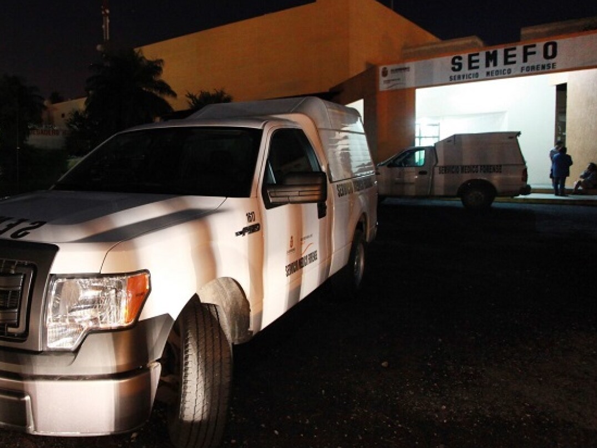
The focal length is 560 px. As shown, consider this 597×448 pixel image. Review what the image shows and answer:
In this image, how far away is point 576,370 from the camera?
4.24 meters

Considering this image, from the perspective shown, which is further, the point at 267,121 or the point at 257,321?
the point at 267,121

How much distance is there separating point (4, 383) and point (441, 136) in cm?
2513

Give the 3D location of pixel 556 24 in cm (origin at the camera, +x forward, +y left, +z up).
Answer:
(3047, -1365, 1059)

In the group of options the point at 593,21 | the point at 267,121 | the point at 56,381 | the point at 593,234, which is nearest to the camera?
the point at 56,381

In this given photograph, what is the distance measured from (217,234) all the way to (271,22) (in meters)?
39.2

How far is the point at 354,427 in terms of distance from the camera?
10.9ft

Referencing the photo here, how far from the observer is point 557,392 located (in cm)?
386

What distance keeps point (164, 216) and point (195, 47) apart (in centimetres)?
4537

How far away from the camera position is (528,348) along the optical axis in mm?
4692

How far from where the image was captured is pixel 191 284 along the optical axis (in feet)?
8.93

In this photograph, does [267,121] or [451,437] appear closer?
[451,437]

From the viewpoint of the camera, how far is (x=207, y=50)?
44.4m

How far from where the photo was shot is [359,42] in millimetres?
35864

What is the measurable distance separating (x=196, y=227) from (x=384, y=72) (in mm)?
21158

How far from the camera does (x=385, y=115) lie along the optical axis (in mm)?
22811

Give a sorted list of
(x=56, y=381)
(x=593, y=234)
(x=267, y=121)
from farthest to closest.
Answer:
(x=593, y=234), (x=267, y=121), (x=56, y=381)

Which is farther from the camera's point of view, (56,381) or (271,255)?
(271,255)

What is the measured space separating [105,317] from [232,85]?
4182cm

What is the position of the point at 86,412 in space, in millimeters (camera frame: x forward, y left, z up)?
(2300, 898, -799)

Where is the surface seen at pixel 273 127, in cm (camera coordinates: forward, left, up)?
(411, 19, 71)

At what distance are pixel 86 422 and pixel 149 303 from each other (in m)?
0.56

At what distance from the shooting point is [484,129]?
24797 millimetres
